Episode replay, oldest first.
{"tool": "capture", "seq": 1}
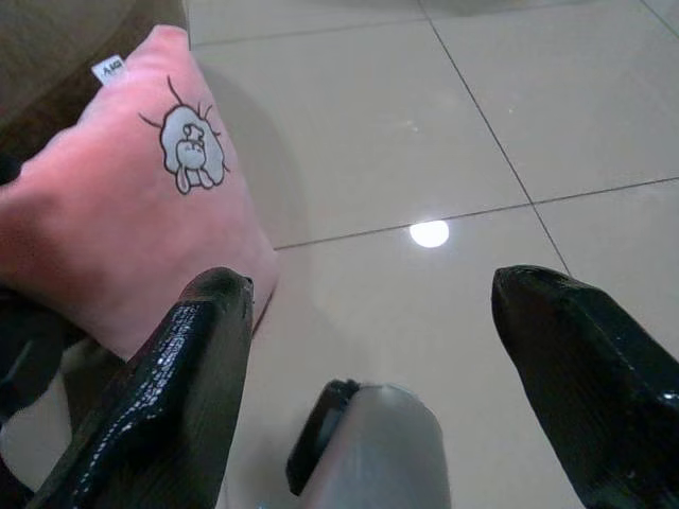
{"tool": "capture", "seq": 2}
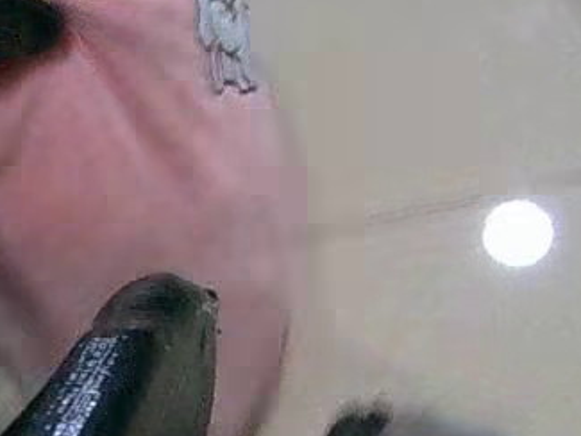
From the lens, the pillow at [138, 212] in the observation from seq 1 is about thirteen inches away.
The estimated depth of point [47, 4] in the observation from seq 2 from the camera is twelve inches.
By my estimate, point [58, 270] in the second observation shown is fourteen inches from the camera.
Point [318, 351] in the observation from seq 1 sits twenty-two inches from the camera.
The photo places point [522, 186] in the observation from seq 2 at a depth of twenty-six inches.
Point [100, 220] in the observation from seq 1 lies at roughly twelve inches from the camera.
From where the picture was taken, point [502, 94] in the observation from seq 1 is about thirty-two inches away.
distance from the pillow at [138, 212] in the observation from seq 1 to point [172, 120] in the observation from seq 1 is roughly three inches
